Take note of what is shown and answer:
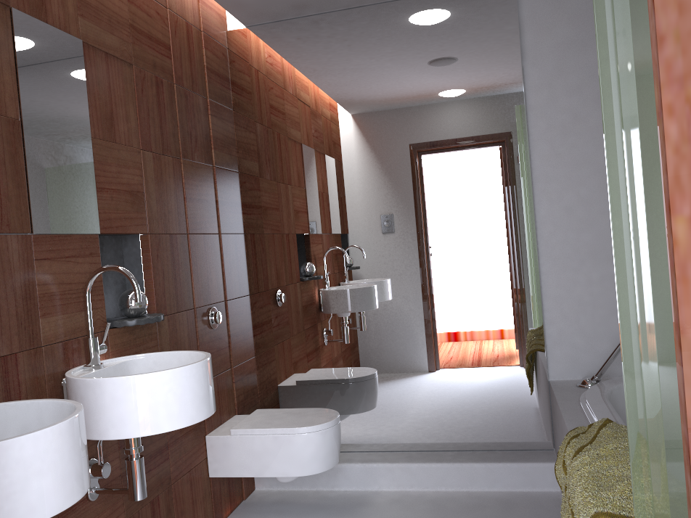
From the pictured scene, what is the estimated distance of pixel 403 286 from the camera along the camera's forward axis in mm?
3138

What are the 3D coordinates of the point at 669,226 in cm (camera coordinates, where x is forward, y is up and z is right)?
(48, 2, 24)

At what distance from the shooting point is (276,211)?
3270 mm

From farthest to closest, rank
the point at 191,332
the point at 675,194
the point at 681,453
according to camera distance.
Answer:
the point at 191,332 → the point at 681,453 → the point at 675,194

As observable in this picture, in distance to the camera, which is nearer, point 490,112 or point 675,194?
point 675,194

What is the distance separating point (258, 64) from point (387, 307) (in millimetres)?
1392

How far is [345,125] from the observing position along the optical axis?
3173 millimetres

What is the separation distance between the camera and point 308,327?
10.7 ft

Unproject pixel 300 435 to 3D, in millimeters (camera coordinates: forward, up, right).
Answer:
(2634, -723, -186)

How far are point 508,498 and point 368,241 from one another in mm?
1327

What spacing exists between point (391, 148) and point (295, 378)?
125cm

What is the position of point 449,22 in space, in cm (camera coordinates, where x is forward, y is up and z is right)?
(304, 112, 49)

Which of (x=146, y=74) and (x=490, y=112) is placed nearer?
(x=146, y=74)

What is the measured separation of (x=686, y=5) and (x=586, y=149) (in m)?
2.76

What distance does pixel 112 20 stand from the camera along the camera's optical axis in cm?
229

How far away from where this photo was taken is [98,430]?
1713mm

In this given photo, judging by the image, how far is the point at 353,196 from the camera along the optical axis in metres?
3.18

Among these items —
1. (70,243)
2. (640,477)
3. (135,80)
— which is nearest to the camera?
(640,477)

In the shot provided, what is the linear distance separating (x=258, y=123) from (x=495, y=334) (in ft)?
5.15

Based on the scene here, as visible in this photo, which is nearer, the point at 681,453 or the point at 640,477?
the point at 681,453

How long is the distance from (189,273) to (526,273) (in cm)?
153

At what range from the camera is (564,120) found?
9.73 feet

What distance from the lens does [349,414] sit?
3225mm
